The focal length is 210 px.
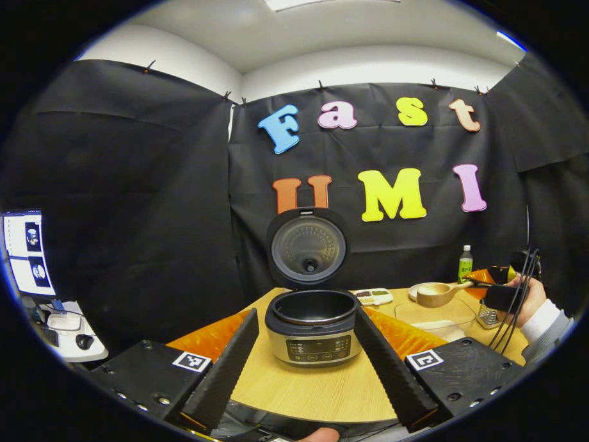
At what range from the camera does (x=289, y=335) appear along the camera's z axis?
0.32 meters

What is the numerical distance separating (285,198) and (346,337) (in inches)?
35.27

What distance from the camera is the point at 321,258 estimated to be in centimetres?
53.5

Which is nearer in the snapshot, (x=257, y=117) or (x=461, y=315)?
(x=461, y=315)

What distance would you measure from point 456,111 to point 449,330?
1.36m

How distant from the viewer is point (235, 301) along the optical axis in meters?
1.08

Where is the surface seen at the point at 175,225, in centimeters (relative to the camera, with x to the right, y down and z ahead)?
(-57.8, 2.2, 86.5)

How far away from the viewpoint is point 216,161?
1.09 meters

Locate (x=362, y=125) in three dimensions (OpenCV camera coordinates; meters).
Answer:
(0.378, -0.628, 1.014)

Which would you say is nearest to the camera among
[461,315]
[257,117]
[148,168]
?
[461,315]

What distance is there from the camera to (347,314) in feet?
1.16

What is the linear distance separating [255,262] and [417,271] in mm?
893

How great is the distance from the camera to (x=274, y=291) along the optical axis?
93.1cm

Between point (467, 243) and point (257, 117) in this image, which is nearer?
point (467, 243)

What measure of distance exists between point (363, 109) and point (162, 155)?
1.15 metres

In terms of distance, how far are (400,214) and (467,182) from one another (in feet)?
1.52

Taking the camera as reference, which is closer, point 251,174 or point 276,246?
point 276,246

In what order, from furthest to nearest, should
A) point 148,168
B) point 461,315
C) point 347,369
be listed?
point 148,168, point 461,315, point 347,369

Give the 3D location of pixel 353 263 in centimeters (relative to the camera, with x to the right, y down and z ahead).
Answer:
(30.1, 24.9, 99.4)

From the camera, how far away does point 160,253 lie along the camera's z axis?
78.3 centimetres

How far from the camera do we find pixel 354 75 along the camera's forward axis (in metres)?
1.06

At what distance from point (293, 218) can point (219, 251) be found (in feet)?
2.32

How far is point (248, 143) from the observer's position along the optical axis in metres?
1.18
